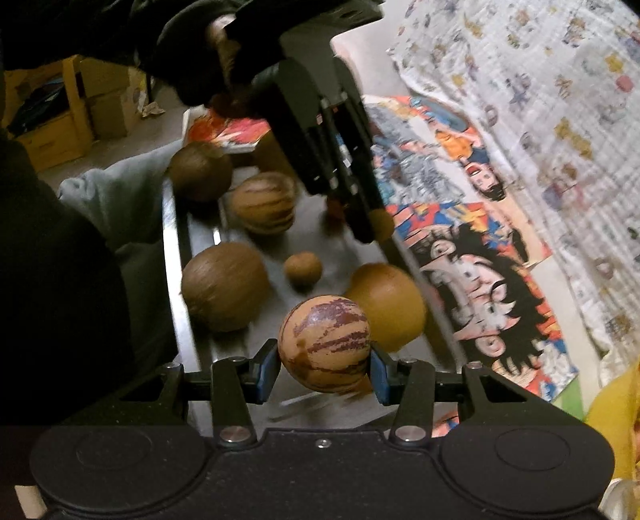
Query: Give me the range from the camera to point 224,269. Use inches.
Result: It's 7.0 in away.
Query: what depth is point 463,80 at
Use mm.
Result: Roughly 456 mm.
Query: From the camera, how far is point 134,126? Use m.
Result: Roughly 1.185 m from the viewpoint.
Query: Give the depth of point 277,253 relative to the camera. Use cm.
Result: Roughly 24.7 cm.
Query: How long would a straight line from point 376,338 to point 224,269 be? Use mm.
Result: Close to 107 mm.
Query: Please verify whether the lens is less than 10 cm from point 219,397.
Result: yes
